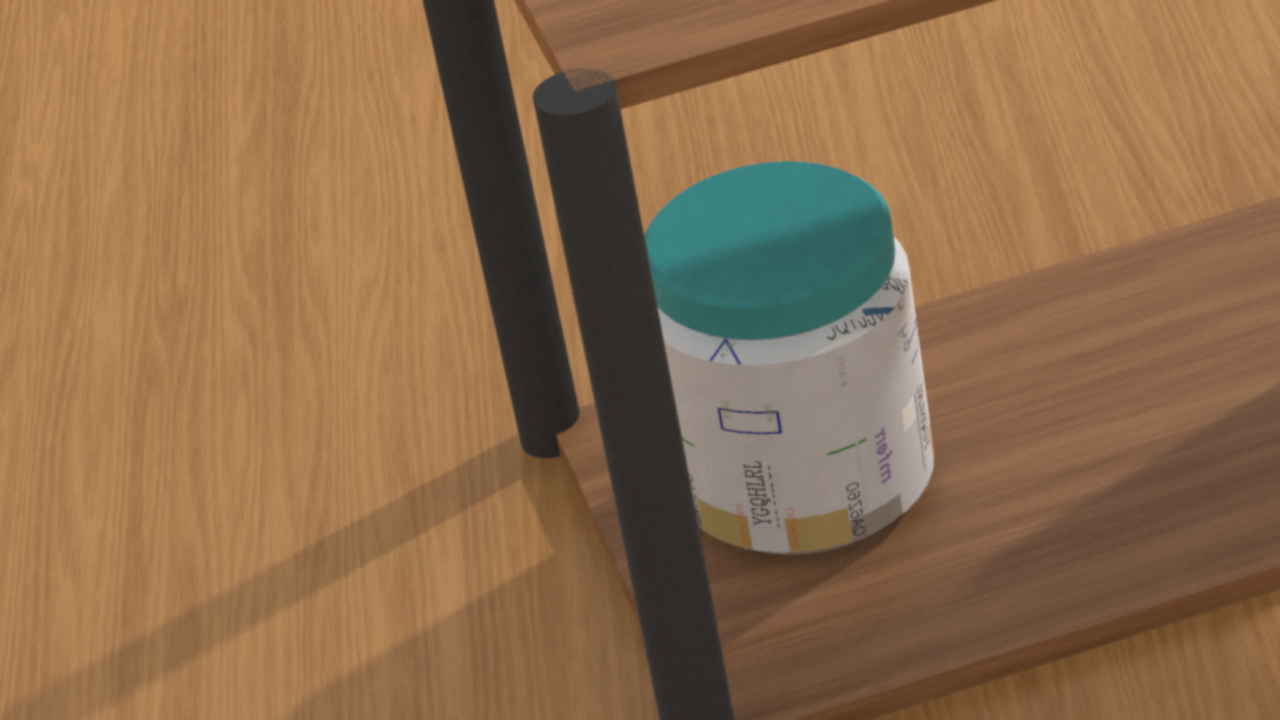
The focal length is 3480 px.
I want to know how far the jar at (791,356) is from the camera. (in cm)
Roughly 100.3 centimeters

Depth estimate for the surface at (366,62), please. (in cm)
Roughly 134.5 centimeters

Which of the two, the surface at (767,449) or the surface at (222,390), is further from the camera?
The surface at (222,390)

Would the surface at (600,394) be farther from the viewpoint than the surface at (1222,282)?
No

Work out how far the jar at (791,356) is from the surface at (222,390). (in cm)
Roughly 25.9 centimeters

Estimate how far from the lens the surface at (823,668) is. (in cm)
Roughly 101.0 centimeters

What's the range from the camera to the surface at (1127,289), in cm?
Roughly 113.5 centimeters

